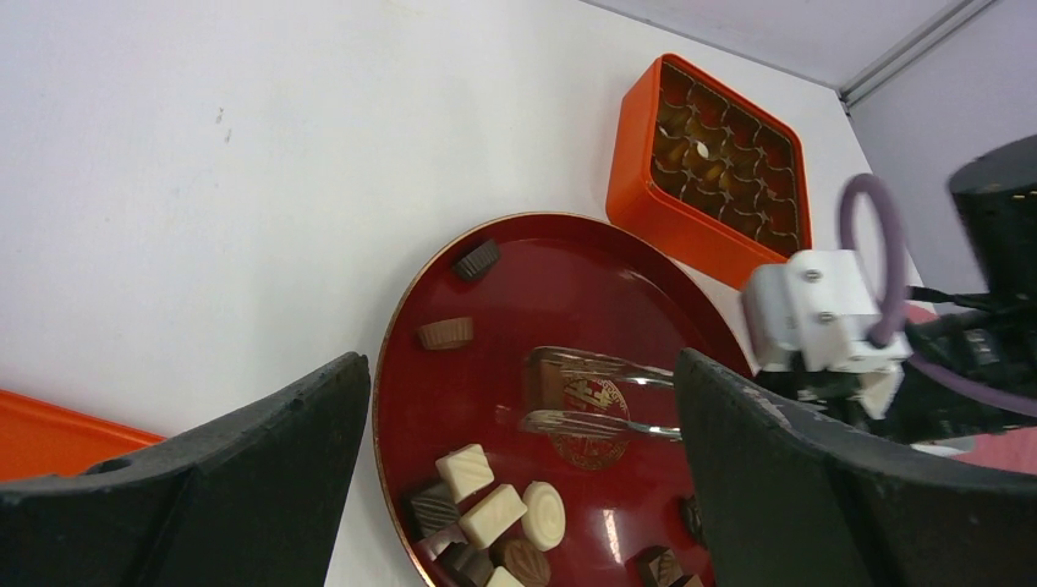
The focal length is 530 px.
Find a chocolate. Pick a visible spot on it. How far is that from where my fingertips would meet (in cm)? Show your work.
Where the fingertips would meet: at (519, 361), depth ≈ 14.9 cm
Chocolate: at (489, 515), depth ≈ 29.7 cm
Forward = object depth − fingertip depth = 29.7 − 14.9 = 14.8 cm
Right of the fingertips ≈ -1.9 cm
Down from the fingertips ≈ 10.5 cm
Distance = √(forward² + right² + down²) = √(14.8² + (-1.9)² + 10.5²) = 18.2 cm
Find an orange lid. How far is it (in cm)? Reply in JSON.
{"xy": [49, 428], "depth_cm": 23.8}
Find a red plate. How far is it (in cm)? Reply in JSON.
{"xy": [550, 281], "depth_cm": 39.9}
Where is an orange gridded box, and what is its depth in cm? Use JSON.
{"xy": [715, 160], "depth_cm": 49.8}
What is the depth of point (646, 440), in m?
0.38
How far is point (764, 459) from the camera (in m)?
0.09
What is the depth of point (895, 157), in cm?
77.5
